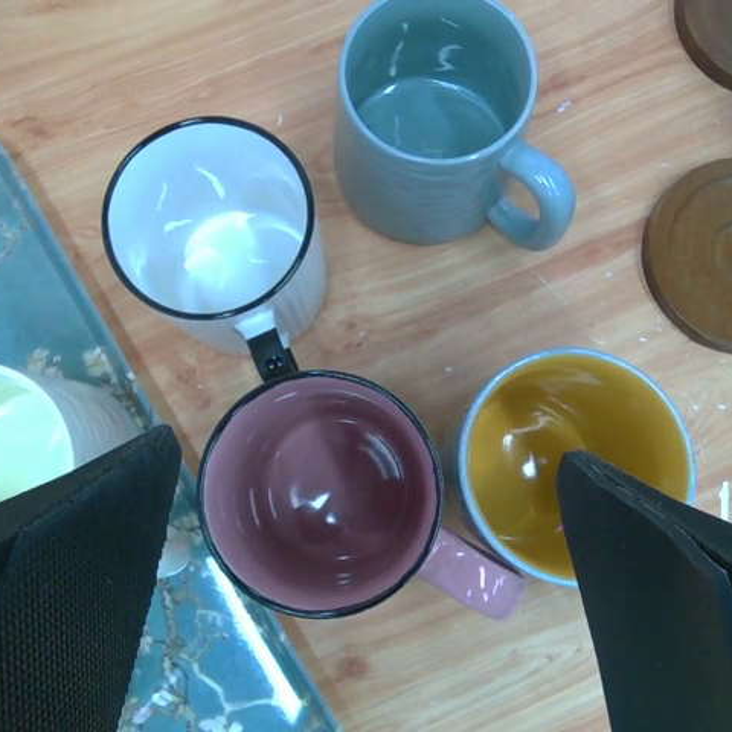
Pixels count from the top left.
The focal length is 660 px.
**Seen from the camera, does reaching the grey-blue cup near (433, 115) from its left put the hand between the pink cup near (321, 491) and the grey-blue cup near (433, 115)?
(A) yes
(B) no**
A

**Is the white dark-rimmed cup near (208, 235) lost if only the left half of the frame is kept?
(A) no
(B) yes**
A

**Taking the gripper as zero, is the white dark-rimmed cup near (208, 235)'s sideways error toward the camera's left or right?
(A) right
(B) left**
B

